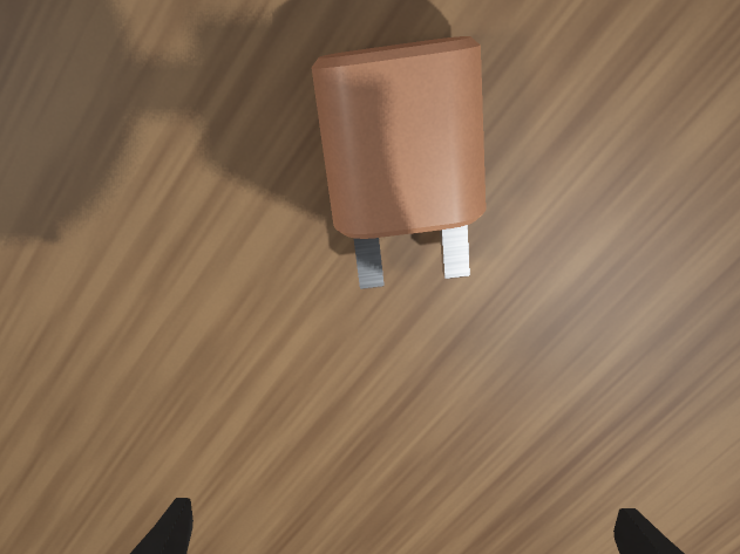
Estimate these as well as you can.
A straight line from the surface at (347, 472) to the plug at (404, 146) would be 11.4 centimeters long.
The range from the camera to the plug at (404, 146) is 12.8 centimeters.
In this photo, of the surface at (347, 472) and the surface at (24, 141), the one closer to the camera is the surface at (24, 141).
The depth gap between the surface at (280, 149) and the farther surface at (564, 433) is 4.1 centimeters.
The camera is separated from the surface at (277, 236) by 15.9 centimeters.
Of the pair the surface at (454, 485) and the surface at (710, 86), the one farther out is the surface at (454, 485).
